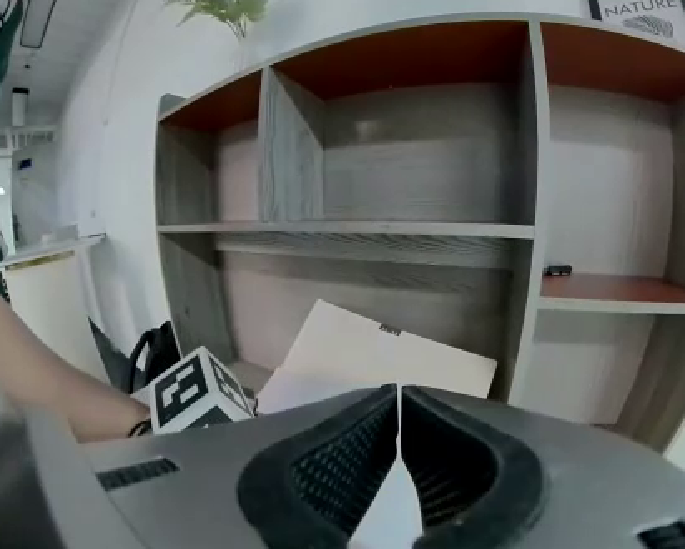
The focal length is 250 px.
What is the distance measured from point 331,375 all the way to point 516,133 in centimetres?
42.9

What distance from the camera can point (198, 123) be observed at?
0.450 m

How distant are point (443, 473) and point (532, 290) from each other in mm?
188

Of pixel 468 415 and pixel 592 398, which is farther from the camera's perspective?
pixel 592 398

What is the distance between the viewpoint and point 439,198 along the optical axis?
1.073 feet

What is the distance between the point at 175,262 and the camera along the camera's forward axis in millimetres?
503

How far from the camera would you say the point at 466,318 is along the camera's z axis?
13.32 inches

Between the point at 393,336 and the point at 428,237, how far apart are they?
0.149 meters

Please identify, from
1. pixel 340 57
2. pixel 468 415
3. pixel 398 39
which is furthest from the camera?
pixel 340 57

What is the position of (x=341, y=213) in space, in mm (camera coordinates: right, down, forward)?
(-3, -99, 407)

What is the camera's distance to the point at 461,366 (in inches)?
10.76

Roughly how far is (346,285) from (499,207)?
0.268 metres

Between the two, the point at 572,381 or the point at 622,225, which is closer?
the point at 622,225

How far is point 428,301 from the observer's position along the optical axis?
360mm

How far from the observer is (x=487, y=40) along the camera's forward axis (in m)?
0.172

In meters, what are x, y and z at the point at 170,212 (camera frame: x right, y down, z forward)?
(-0.355, -0.120, 0.476)

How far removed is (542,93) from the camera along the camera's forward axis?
0.470ft

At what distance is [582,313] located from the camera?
0.260 m

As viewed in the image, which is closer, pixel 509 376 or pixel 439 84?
pixel 509 376

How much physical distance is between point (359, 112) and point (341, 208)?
0.158m

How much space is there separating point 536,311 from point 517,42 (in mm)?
287

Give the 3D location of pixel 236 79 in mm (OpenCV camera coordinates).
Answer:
(-161, -266, 296)

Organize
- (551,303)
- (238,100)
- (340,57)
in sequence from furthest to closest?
(238,100)
(340,57)
(551,303)
